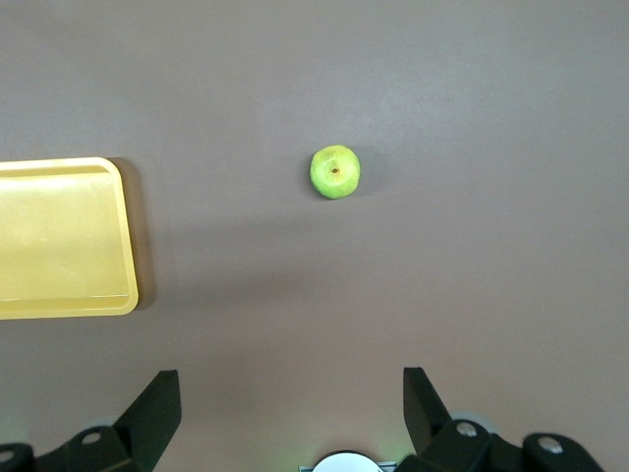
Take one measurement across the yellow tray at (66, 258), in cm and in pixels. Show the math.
True span ≈ 26.2 cm
Opposite edges: (62, 159), (69, 315)
Apparent span = √((69 - 62)² + (315 - 159)²) = 156 px
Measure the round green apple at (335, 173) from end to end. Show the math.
True span ≈ 7.7 cm
Opposite edges: (330, 146), (340, 198)
Apparent span = √((340 - 330)² + (198 - 146)²) = 53 px
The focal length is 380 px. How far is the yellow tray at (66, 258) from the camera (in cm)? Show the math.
Distance = focal length × true span / apparent span = 380 × 26.2 / 156 = 63.8 cm
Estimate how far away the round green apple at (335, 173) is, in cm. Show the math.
Distance = focal length × true span / apparent span = 380 × 7.7 / 53 = 55.2 cm
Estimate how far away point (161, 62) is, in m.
0.586
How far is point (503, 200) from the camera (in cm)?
60.9
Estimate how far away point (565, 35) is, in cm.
55.6
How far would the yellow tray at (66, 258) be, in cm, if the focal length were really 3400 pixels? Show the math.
Distance = focal length × true span / apparent span = 3400 × 26.2 / 156 = 571.0 cm
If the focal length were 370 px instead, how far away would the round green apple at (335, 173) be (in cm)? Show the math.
Distance = focal length × true span / apparent span = 370 × 7.7 / 53 = 53.8 cm
